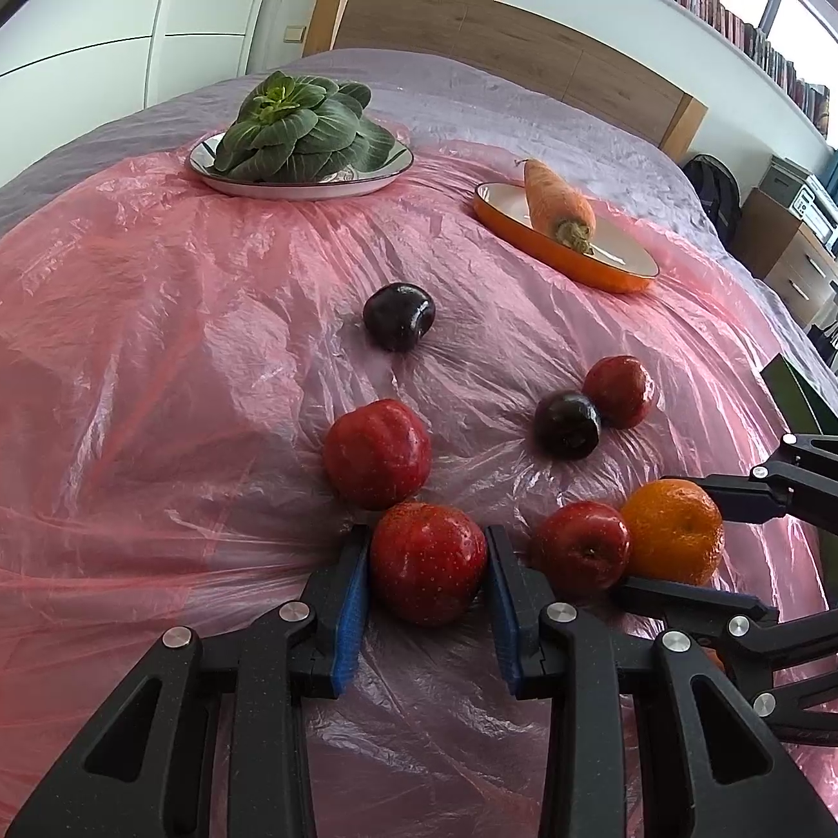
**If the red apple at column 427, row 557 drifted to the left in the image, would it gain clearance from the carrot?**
Yes

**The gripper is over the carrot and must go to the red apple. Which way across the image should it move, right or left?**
Left

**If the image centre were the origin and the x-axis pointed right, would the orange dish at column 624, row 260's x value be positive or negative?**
Positive

